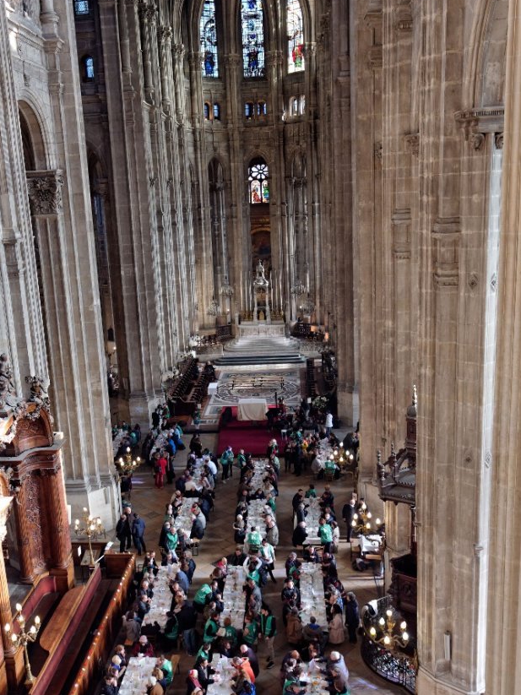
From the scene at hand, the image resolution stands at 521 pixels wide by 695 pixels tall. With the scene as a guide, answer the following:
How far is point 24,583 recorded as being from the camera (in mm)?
13583

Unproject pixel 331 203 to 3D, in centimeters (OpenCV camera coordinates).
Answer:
(302, -620, 3063)

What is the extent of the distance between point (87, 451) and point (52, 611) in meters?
5.18

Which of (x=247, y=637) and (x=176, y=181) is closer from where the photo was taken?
(x=247, y=637)

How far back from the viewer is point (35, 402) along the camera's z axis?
13439 mm

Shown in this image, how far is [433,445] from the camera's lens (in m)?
9.90

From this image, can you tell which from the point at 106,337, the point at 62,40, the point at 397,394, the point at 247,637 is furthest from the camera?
the point at 106,337

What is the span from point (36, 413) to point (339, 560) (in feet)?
25.2

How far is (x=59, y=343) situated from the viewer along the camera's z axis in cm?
1807

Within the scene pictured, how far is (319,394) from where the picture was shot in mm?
28518

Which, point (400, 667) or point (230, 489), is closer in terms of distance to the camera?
point (400, 667)

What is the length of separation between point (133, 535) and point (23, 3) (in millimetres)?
12884

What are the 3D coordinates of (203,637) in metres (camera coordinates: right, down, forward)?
(-1.09, 5.44, 13.29)

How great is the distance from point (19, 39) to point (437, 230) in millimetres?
11374

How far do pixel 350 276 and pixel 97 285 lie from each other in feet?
33.5

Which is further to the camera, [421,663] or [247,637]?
[247,637]

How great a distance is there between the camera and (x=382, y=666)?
12.4 metres

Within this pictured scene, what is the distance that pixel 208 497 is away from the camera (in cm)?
1876

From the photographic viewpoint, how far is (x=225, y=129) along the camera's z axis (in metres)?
41.9

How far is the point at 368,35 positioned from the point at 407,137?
5614 mm

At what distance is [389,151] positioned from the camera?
1415 centimetres

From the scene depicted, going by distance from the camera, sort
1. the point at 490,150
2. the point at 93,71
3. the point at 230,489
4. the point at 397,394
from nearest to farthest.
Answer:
1. the point at 490,150
2. the point at 397,394
3. the point at 230,489
4. the point at 93,71

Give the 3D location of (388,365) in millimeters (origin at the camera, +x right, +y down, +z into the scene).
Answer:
(2752, 385, 15568)
